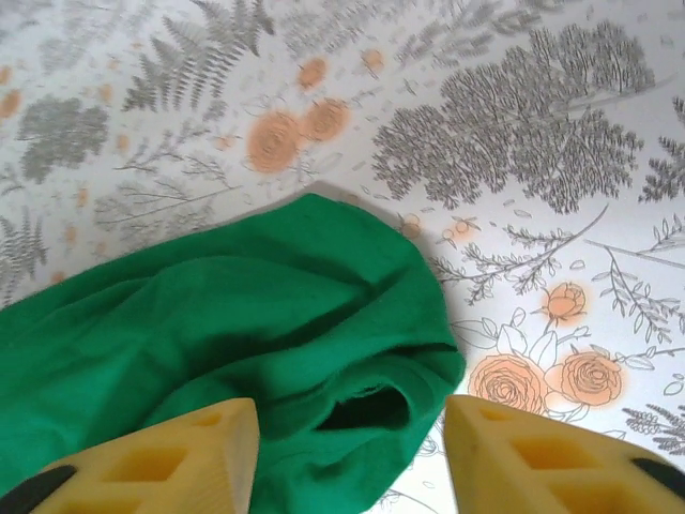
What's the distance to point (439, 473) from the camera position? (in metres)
0.230 m.

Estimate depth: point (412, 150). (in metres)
0.259 m.

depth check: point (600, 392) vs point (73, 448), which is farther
Point (73, 448).

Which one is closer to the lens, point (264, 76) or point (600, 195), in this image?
Point (600, 195).

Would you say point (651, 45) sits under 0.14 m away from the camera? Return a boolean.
False

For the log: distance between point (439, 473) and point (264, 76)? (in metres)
0.289 m.

